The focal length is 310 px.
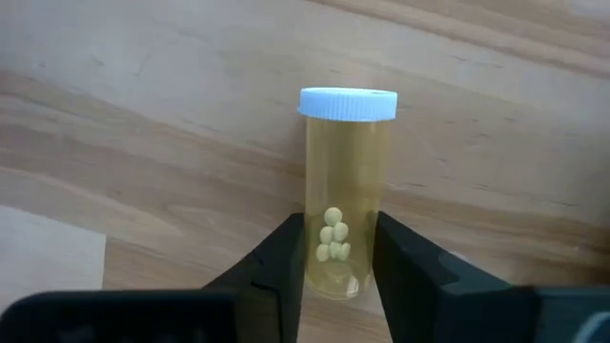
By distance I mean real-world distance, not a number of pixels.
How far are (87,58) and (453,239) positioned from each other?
140mm

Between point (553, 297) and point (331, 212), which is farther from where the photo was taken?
point (331, 212)

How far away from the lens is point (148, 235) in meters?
0.119

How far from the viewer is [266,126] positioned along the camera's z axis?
0.339ft

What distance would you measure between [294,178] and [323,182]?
22 mm

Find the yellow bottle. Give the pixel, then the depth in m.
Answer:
(347, 206), 0.088 m

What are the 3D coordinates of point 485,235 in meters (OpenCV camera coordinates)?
(0.061, 0.022, 0.107)

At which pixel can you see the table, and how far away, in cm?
[143, 143], 10.9 cm

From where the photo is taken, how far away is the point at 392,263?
8.0 centimetres

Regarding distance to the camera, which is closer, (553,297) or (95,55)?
(553,297)

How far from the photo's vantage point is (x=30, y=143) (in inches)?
4.43

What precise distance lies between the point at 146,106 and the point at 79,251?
0.068 metres

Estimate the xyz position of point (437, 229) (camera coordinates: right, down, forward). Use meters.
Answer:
(0.044, 0.020, 0.108)

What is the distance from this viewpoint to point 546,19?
0.088 m

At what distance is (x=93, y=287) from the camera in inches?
5.03

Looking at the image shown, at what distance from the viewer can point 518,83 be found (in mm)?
93

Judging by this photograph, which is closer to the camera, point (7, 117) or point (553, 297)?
point (553, 297)

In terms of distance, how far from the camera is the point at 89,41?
0.331 ft
